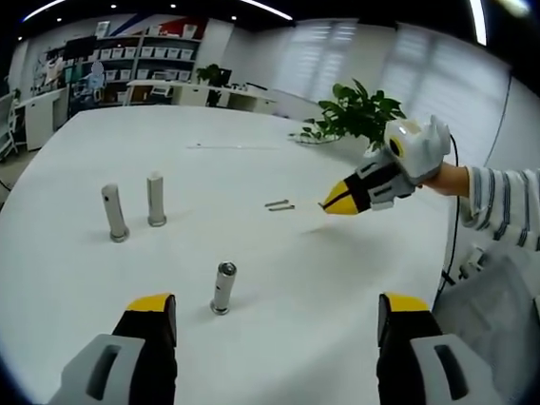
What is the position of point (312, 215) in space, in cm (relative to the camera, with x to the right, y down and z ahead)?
(7.5, 2.3, 35.3)

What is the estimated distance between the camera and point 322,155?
28.98 inches

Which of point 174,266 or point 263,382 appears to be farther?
point 174,266

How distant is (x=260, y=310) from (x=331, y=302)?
8.5 centimetres

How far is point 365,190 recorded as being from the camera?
25.2 centimetres

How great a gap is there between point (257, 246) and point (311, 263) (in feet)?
0.243

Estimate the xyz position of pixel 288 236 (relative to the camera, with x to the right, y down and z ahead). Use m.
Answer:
(0.027, 0.048, 0.285)

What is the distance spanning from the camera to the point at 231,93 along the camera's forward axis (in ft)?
12.081

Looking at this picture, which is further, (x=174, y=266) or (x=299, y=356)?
(x=174, y=266)

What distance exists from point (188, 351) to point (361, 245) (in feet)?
0.994

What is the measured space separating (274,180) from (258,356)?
342mm

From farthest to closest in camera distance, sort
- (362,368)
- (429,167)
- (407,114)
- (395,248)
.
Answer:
(407,114)
(395,248)
(429,167)
(362,368)

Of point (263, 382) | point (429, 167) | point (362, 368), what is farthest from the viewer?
point (429, 167)

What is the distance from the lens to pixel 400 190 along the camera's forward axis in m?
0.220

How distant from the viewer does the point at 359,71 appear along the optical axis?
2293mm

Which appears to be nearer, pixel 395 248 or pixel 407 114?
pixel 395 248

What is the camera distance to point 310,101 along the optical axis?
3.128 metres

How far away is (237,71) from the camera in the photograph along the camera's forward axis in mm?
4592

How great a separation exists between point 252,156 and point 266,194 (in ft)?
0.584

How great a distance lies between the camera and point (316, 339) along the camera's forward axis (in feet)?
0.528

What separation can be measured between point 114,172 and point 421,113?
273.6cm

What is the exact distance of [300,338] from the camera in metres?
0.159

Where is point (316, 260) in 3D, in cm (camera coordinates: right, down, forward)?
(6.2, 7.7, 26.0)
